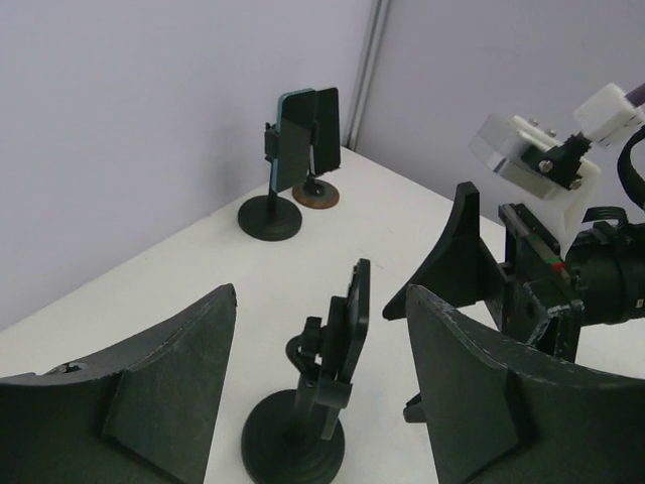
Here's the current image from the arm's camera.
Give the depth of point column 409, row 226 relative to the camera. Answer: ~0.755 m
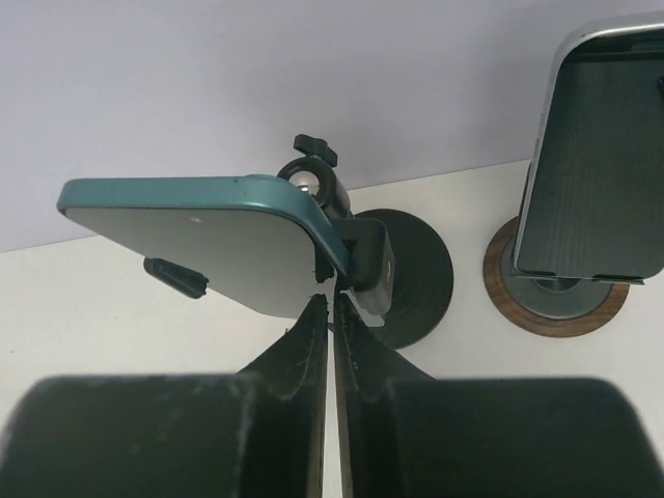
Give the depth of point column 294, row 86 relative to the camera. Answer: ~0.234 m
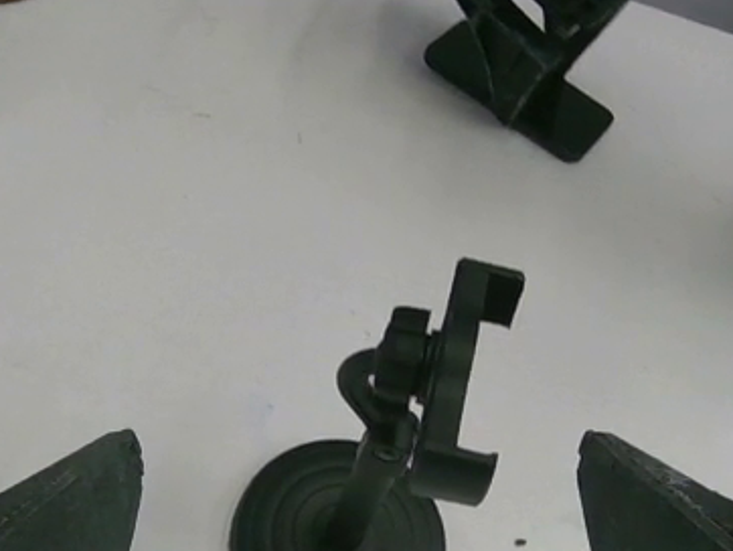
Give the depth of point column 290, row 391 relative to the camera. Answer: ~0.453 m
